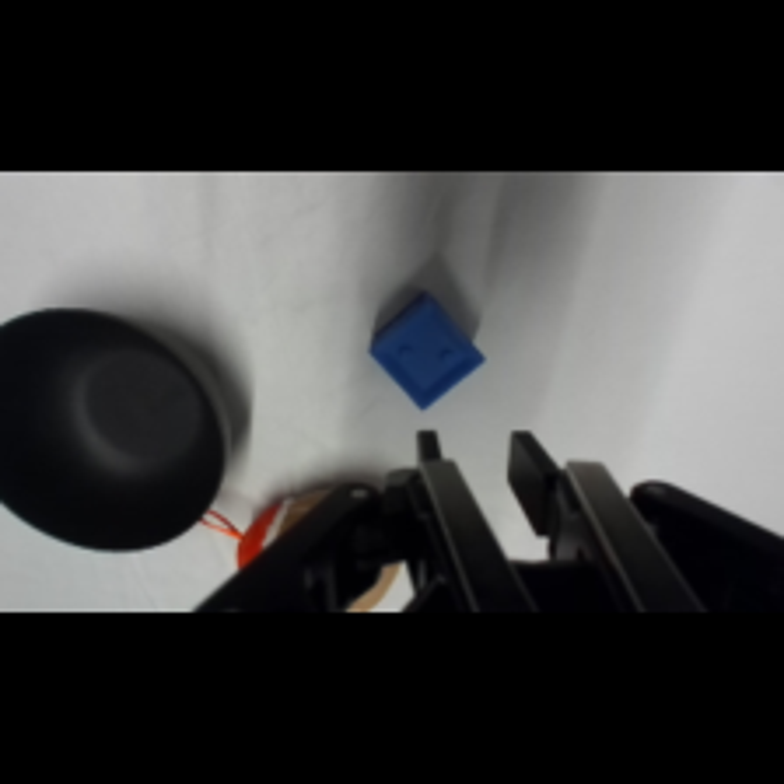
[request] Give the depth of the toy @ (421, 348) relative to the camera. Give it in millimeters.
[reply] 275 millimeters
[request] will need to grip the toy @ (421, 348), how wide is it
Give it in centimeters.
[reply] 5.0 centimeters
